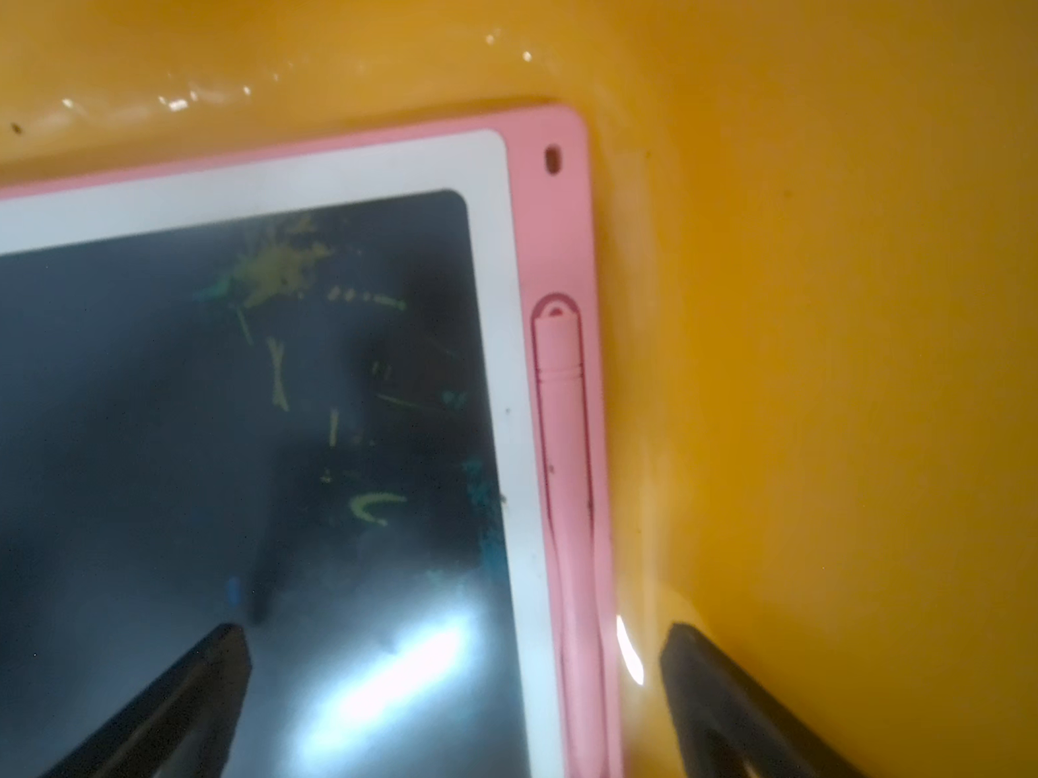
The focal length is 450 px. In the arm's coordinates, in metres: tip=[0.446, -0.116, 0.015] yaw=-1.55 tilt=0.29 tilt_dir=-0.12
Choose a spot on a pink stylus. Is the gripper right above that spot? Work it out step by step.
Pink stylus: at (556, 320)
Going straight down, the gripper lands at: (465, 635)
Gap right in the picture ≈ 0.017 m
Gap up in the picture ≈ 0.066 m
Picture right, in the arm's axes = (cos(yaw), sin(yaw)) = (cos(-1.55), sin(-1.55)) = (0.021, -1.000)
Picture up, in the arm's axes = (-sin(yaw), cos(yaw)) = (1.000, 0.021)
Move = gap right · picture right + gap up · picture up = 0.017 · (0.021, -1.000) + 0.066 · (1.000, 0.021) = (0.066, -0.016) m
Target = tip + move = (0.446, -0.116) + (0.066, -0.016) = (0.512, -0.132) m
Length of the move = √(0.066² + (-0.016)²) = 0.068 m
Lined up (within 0.02 m)? 0.068 ≥ 0.02, so no
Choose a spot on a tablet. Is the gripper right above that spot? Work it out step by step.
Tablet: at (195, 394)
Going straight down, the gripper lands at: (465, 635)
Gap right in the picture ≈ -0.054 m
Gap up in the picture ≈ 0.051 m
Picture right, in the arm's axes = (cos(yaw), sin(yaw)) = (cos(-1.55), sin(-1.55)) = (0.021, -1.000)
Picture up, in the arm's axes = (-sin(yaw), cos(yaw)) = (1.000, 0.021)
Move = gap right · picture right + gap up · picture up = -0.054 · (0.021, -1.000) + 0.051 · (1.000, 0.021) = (0.050, 0.055) m
Target = tip + move = (0.446, -0.116) + (0.050, 0.055) = (0.496, -0.061) m
Length of the move = √(0.050² + 0.055²) = 0.074 m
Lined up (within 0.02 m)? 0.074 ≥ 0.02, so no
